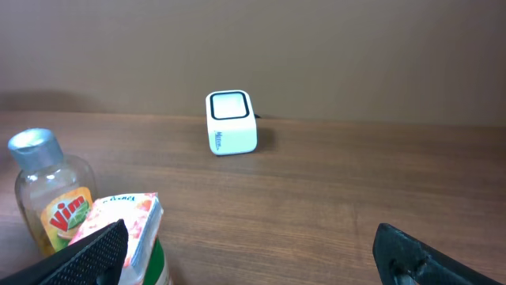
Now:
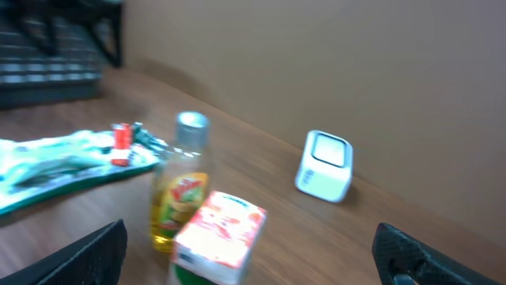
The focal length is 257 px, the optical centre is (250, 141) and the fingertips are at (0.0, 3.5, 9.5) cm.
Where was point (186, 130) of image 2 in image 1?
[24, 153]
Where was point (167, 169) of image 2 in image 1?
[31, 203]
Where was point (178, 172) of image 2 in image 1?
[47, 200]
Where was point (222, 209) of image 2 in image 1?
[100, 214]
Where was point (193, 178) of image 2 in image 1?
[69, 198]
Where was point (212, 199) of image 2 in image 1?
[94, 209]
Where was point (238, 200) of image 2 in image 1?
[124, 197]
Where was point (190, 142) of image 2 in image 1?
[40, 164]
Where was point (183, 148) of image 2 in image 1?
[37, 172]
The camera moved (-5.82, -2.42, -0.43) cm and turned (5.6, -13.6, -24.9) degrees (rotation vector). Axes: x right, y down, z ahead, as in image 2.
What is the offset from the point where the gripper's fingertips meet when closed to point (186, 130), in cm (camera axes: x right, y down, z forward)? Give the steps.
In image 1: (24, 153)
Lens distortion: small
Without the rotation = (24, 153) rotated by (-5.6, 13.6, 24.9) degrees = (123, 104)
Disparity in x = 123 - 186 = -63 px
Pixels from centre = 123 - 250 = -127 px
Depth = (focal length * move right - pixels from centre * move ahead) / disparity = (257 * (-5.82) - (-127) * (-0.43)) / (-63) = (-1495.74 - 54.61) / (-63) = -1550.35 / (-63) = 24.6 cm
Right of the camera = (x - centre x) * depth / focal length = (186 - 250) * 24.6 / 257 = -6.1 cm
Down from the camera = (y - centre y) * depth / focal length = (130 - 141) * 24.6 / 257 = -1.1 cm
Offset = (right, down, depth) - fingertips = (-6.1, -1.1, 24.6) - (0.0, 3.5, 9.5) = (-6.1, -4.6, 15.1) cm
Between the fingers? no
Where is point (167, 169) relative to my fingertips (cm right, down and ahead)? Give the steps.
In image 1: (31, 203)
Lens distortion: small
Without the rotation = (31, 203) rotated by (-5.6, 13.6, 24.9) degrees = (108, 145)
Disparity in x = 108 - 167 = -59 px
Pixels from centre = 108 - 250 = -142 px
Depth = (focal length * move right - pixels from centre * move ahead) / disparity = (257 * (-5.82) - (-142) * (-0.43)) / (-59) = (-1495.74 - 61.06) / (-59) = -1556.8 / (-59) = 26.4 cm
Right of the camera = (x - centre x) * depth / focal length = (167 - 250) * 26.4 / 257 = -8.5 cm
Down from the camera = (y - centre y) * depth / focal length = (169 - 141) * 26.4 / 257 = 2.9 cm
Offset = (right, down, depth) - fingertips = (-8.5, 2.9, 26.4) - (0.0, 3.5, 9.5) = (-8.5, -0.6, 16.9) cm
Between the fingers? no
